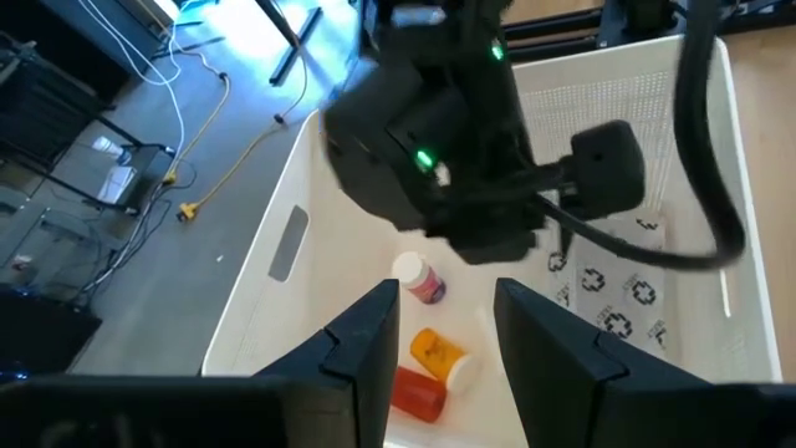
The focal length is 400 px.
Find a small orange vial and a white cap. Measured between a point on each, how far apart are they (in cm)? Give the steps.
Small orange vial: pixel (418, 391), depth: about 42.5 cm
White cap: pixel (465, 368), depth: about 43.7 cm
Offset in the image plane: about 5.5 cm
Depth offset = 43.7 - 42.5 = 1.2 cm
Straight-line distance = sqrt(offset in the image plane^2 + depth offset^2) = sqrt(5.5^2 + 1.2^2) = 5.6 cm
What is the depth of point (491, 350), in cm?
44.5
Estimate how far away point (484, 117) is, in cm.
22.0
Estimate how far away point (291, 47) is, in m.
2.867
